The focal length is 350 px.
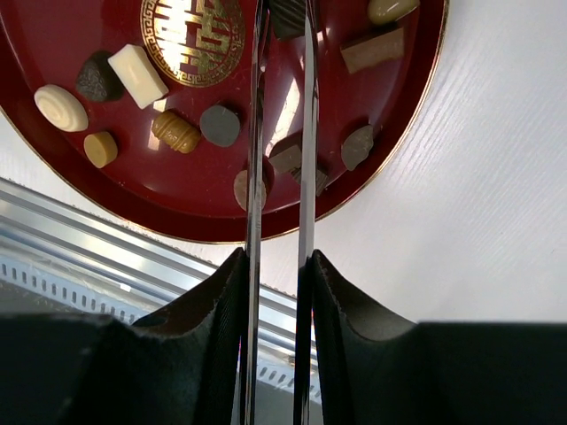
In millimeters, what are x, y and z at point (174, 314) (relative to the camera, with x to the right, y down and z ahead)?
(-25, 23, 77)

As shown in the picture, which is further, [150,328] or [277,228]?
[277,228]

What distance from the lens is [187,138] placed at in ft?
0.81

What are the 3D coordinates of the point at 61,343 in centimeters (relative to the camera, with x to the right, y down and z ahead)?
(-2.1, 1.2, 3.2)

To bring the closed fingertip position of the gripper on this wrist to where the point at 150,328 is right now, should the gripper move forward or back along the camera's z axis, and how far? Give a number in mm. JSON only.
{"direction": "back", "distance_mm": 84}

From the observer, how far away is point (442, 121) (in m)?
0.23

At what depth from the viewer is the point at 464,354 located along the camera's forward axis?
0.03 meters

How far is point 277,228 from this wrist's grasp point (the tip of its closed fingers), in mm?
116

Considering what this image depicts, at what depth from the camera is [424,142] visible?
23.8 cm

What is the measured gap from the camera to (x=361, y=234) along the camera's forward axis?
280mm

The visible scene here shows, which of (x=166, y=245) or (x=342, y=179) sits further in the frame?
(x=166, y=245)

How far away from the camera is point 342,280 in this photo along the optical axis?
105 mm

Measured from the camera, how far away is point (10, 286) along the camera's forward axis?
377mm

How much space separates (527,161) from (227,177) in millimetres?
214

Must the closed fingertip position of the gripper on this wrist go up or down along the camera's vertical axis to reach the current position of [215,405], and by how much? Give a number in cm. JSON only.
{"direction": "down", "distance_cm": 2.2}

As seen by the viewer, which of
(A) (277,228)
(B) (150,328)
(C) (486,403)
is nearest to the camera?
(C) (486,403)

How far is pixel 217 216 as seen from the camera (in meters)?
0.29

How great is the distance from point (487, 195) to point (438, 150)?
0.05m

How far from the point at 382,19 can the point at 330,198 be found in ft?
0.38

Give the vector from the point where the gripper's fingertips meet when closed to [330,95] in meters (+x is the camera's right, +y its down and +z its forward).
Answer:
(0.033, -0.095, 0.080)

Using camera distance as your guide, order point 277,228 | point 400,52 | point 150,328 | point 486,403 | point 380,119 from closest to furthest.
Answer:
point 486,403
point 150,328
point 400,52
point 380,119
point 277,228

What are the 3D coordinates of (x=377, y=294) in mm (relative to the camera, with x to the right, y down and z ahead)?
(83, 73, 308)

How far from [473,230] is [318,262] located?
0.19 meters

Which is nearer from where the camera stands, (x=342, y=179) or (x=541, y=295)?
(x=342, y=179)

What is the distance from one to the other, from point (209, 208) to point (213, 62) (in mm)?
114

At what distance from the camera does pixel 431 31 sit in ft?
0.62

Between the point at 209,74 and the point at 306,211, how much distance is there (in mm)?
142
